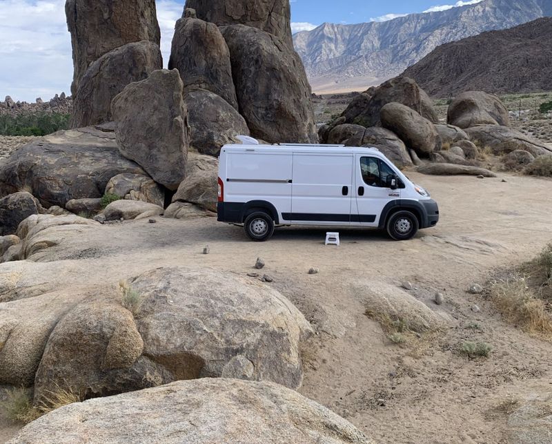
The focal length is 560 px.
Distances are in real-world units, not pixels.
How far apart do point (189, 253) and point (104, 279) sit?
8.74 feet

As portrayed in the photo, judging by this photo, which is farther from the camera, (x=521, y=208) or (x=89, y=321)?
(x=521, y=208)

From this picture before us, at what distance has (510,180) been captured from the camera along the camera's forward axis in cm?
2247

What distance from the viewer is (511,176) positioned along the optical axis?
23.6 metres

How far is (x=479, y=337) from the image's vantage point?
26.9ft

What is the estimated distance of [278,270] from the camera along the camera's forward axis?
996 cm

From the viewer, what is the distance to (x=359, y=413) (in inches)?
249

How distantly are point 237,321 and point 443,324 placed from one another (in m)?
3.60

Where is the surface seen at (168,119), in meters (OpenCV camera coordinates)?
(-3.58, -3.39, 18.59)

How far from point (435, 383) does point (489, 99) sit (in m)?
30.9

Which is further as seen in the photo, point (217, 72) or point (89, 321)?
point (217, 72)

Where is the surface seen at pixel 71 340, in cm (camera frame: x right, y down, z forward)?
(-220, 127, 602)

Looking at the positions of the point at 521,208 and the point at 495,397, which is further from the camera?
the point at 521,208

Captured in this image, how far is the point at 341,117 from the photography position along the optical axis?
32188mm

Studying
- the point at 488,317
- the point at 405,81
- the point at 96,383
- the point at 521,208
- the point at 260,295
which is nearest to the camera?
the point at 96,383

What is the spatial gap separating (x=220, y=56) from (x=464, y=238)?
47.5ft

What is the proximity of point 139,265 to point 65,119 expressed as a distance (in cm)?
5510

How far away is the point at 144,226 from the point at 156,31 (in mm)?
18051

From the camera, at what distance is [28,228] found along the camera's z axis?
1478 cm

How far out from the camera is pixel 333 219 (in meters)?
12.9

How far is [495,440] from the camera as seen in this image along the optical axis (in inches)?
218

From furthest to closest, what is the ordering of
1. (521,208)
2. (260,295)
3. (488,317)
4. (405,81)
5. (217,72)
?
1. (405,81)
2. (217,72)
3. (521,208)
4. (488,317)
5. (260,295)

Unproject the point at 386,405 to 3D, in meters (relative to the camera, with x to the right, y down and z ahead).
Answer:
(1.28, 2.13, 6.50)
